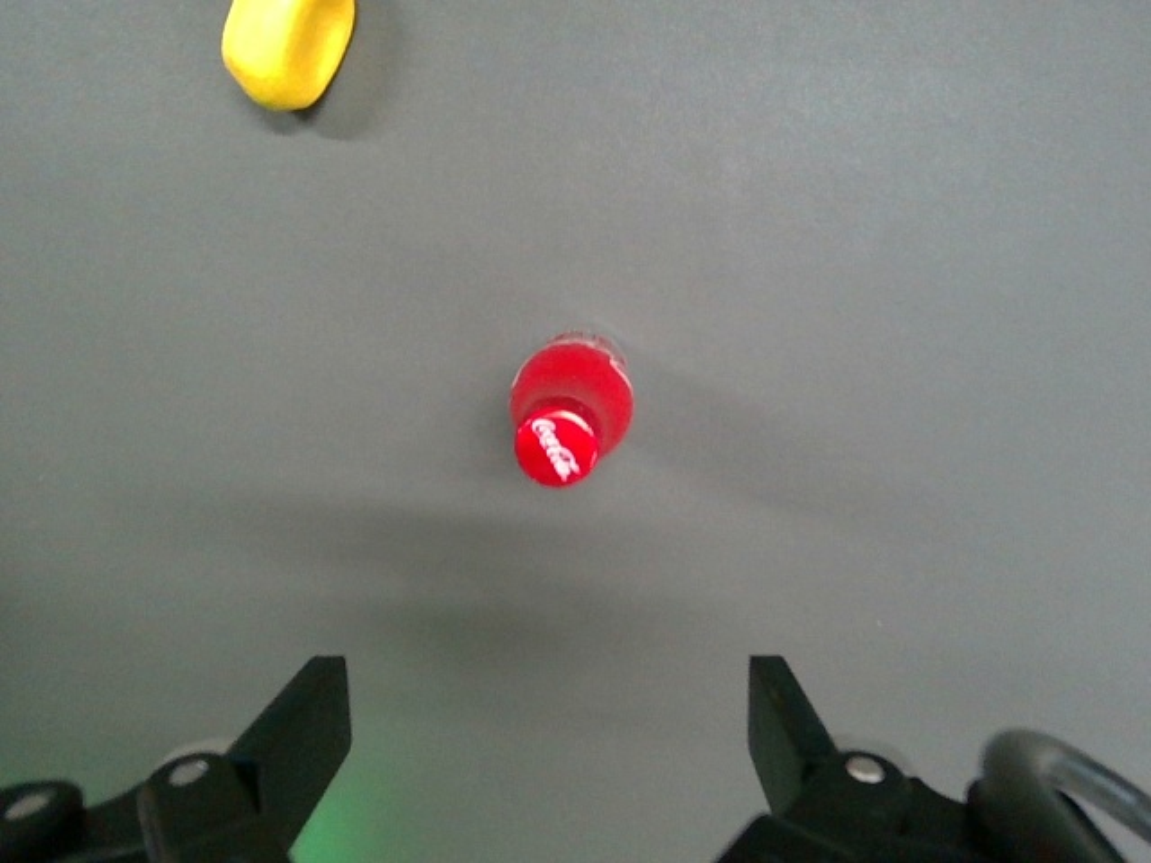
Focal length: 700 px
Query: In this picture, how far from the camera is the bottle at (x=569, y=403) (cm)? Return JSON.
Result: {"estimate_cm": 21.6}
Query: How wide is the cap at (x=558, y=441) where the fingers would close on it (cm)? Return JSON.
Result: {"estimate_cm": 2.6}
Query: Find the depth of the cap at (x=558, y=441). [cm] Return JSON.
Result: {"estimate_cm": 20.7}
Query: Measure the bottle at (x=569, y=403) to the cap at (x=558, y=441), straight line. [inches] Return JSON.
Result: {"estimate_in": 0.6}
